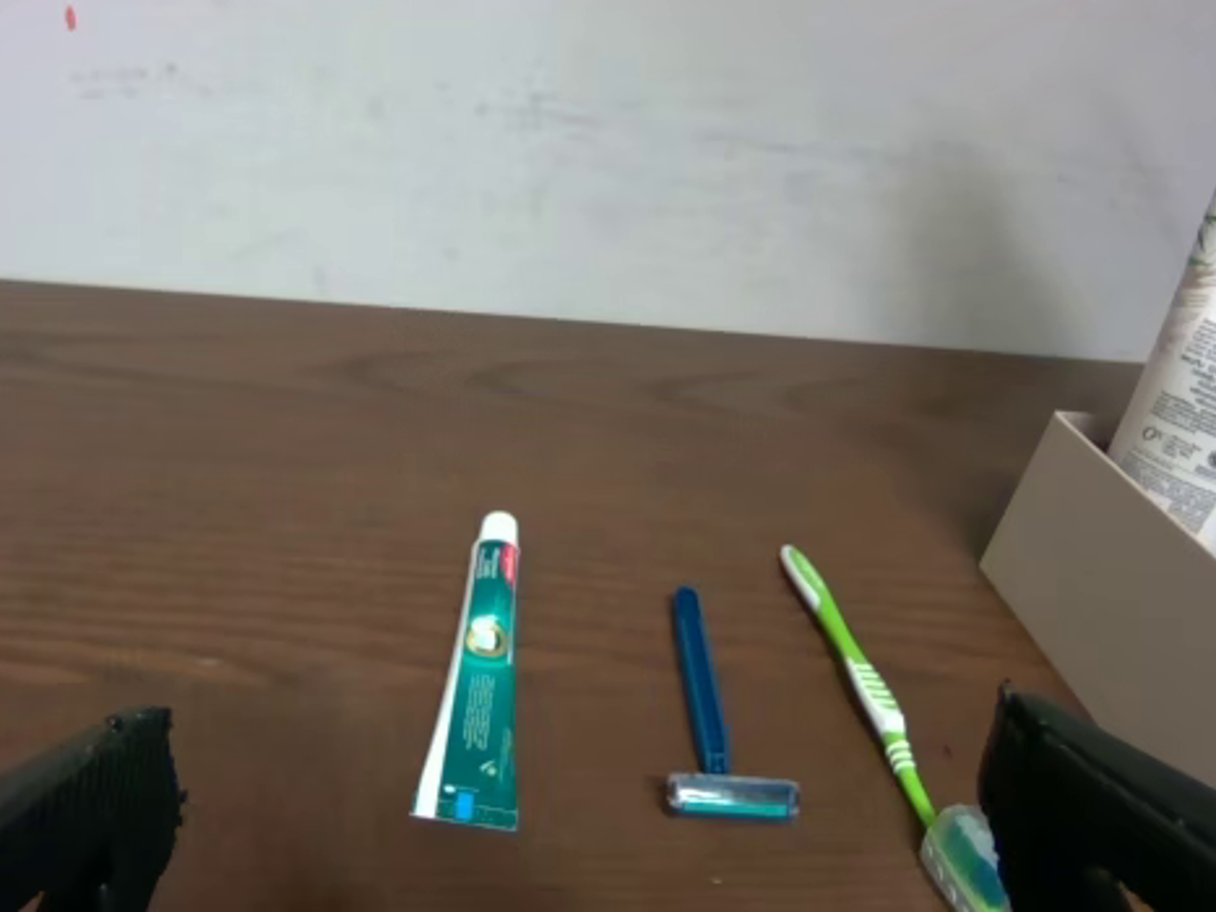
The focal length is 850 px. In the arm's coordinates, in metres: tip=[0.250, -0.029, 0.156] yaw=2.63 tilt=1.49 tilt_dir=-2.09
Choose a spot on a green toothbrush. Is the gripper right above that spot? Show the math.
Green toothbrush: at (959, 850)
Going straight down, the gripper lands: below the image
Offset right in the image ≈ 0.150 m
Offset up in the image ≈ 0.098 m
Image right, in the arm's axes = (cos(yaw), sin(yaw)) = (cos(2.63), sin(2.63)) = (-0.872, 0.490)
Image up, in the arm's axes = (-sin(yaw), cos(yaw)) = (-0.490, -0.872)
Move = offset right × image right + offset up × image up = 0.150 × (-0.872, 0.490) + 0.098 × (-0.490, -0.872) = (-0.179, -0.012) m
Goal = tip + move = (0.250, -0.029) + (-0.179, -0.012) = (0.071, -0.041) m
Distance to move = √((-0.179)² + (-0.012)²) = 0.179 m
Lined up (within 0.02 m)? 0.179 ≥ 0.02, so no
